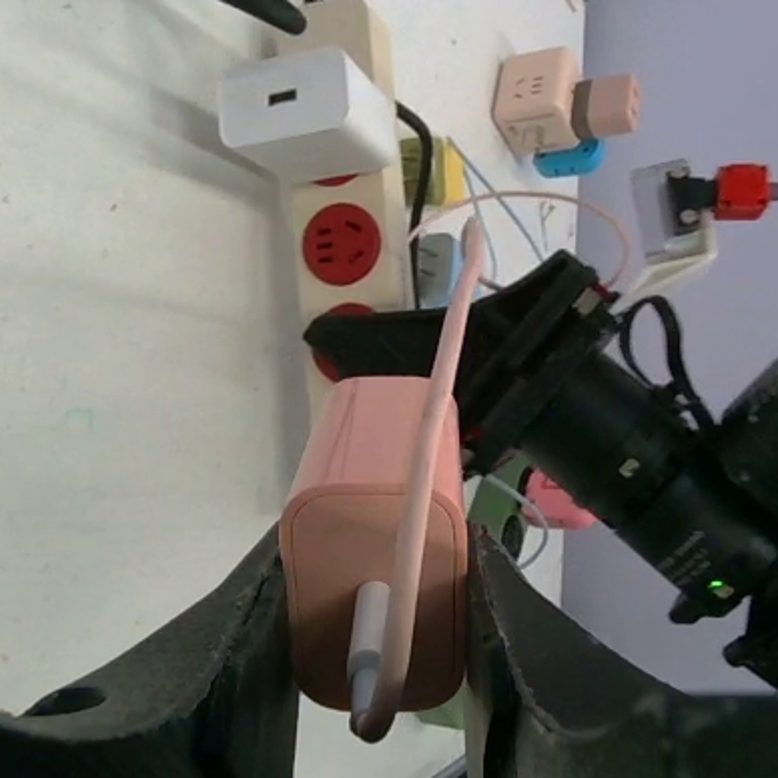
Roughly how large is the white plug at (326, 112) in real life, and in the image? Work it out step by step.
Physical size ~ 7.0 cm
Edges: (222, 130), (392, 102)
Size in the image = sqrt((392 - 222)**2 + (130 - 102)**2) = 172 px
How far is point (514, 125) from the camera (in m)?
0.609
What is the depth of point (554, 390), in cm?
30.1
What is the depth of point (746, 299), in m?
0.772
